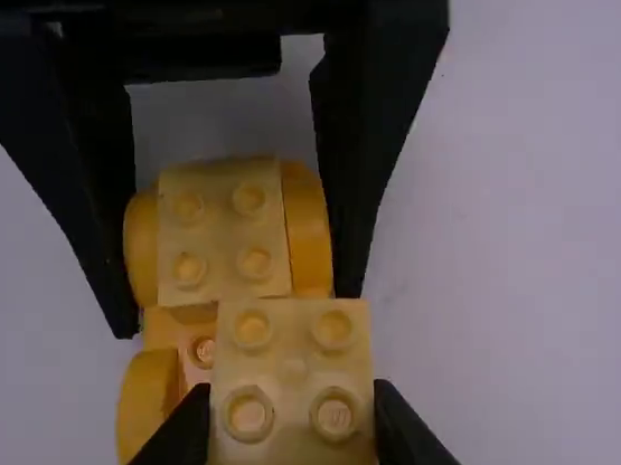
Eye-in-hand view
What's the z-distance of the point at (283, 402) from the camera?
Approx. 8.4 cm
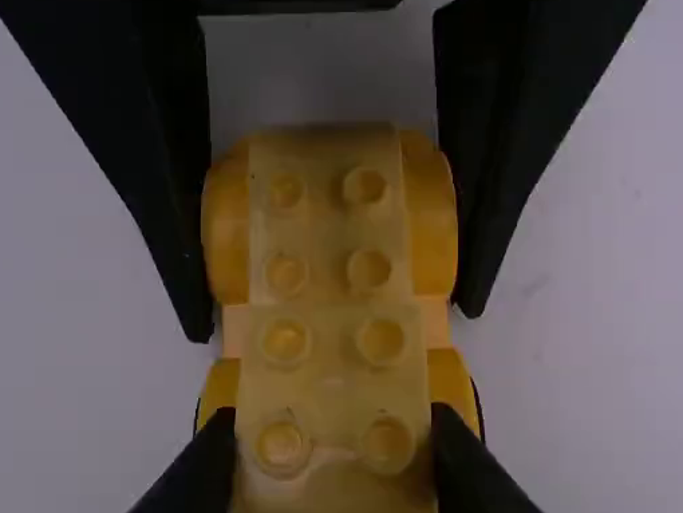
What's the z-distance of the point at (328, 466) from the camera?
Approx. 8.4 cm
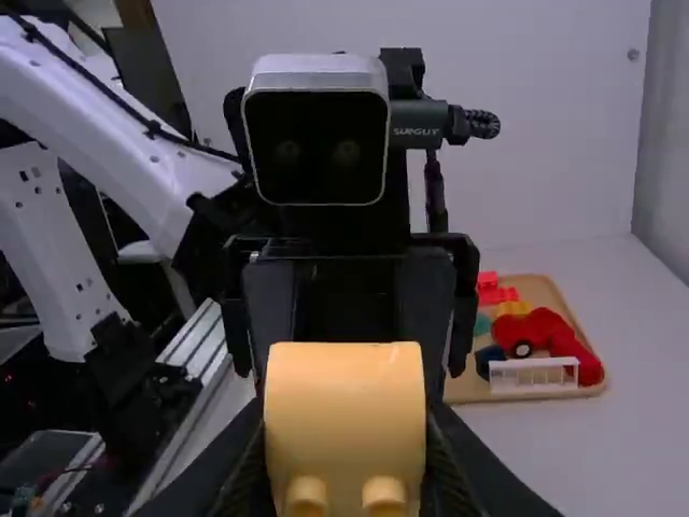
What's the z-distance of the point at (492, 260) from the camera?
Approx. 78.9 cm
